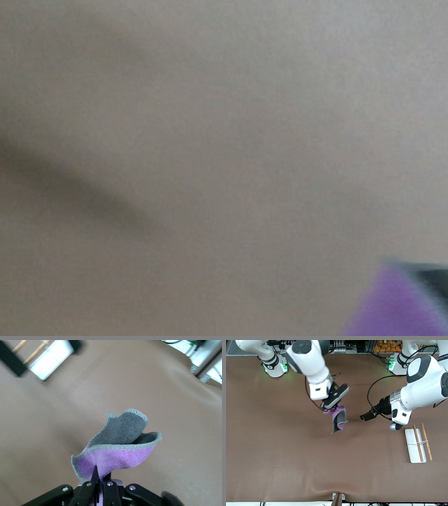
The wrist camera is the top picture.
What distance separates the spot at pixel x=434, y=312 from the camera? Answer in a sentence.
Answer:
The scene depth at the spot at pixel x=434, y=312 is 0.222 meters.
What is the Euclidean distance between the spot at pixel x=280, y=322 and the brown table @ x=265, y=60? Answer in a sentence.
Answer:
A string stretched from the spot at pixel x=280, y=322 to the brown table @ x=265, y=60 would measure 0.265 meters.
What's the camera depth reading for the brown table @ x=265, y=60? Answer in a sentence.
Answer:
The z-distance from the camera to the brown table @ x=265, y=60 is 0.495 meters.
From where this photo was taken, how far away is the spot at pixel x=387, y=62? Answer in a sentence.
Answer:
Along the camera's viewing axis, the spot at pixel x=387, y=62 is 0.518 meters out.
